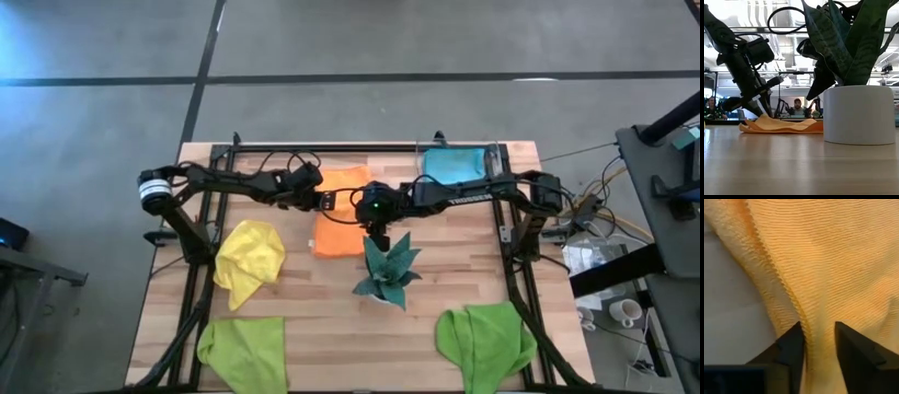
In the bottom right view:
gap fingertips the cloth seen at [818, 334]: 0.004 m
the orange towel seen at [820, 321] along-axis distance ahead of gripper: 0.006 m
